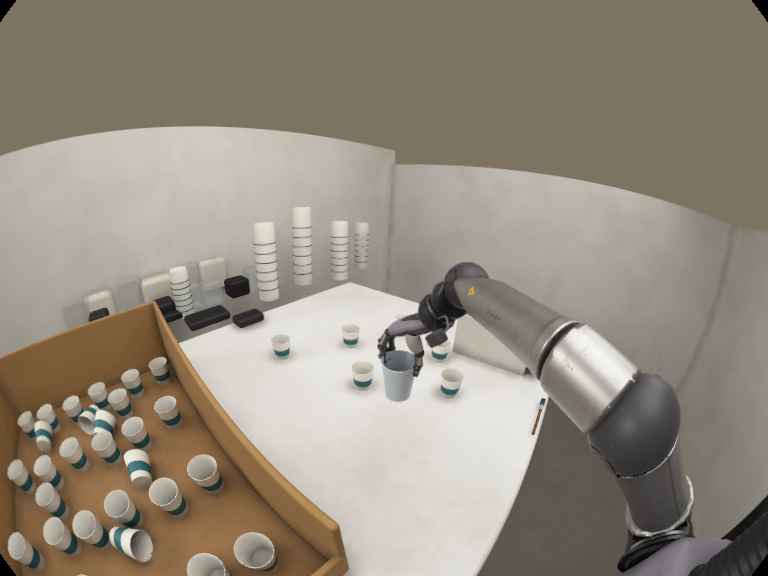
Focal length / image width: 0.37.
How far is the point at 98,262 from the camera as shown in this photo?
90.6 cm

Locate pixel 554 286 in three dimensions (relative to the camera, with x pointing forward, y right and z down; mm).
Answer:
(2014, 1395, -12)

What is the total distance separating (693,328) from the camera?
1254 millimetres

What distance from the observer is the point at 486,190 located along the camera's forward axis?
216.9 centimetres

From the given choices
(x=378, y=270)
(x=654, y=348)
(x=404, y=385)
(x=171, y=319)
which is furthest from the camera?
(x=378, y=270)

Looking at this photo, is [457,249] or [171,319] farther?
[457,249]

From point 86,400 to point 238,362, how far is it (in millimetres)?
642

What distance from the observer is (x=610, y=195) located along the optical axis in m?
1.550

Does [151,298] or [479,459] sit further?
[151,298]

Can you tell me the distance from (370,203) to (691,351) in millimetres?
3247

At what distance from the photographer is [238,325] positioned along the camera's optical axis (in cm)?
113.8

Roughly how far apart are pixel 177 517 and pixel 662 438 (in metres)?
0.768

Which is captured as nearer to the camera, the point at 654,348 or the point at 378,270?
the point at 654,348

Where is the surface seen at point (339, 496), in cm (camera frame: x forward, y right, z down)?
(49.0, -9.7, 45.3)

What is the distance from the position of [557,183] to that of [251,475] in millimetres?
2411

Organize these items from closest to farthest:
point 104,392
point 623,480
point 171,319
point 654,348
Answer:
point 623,480, point 104,392, point 171,319, point 654,348

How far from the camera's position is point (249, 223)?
1.643m

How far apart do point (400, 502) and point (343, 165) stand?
226.0 centimetres

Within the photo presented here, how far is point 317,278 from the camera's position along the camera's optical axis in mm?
2258

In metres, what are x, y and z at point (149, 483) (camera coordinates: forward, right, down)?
(0.371, -0.539, 0.450)

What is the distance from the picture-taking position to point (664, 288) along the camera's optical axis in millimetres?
1405

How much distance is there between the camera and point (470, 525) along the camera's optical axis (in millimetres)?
417

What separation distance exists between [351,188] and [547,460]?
8.145ft
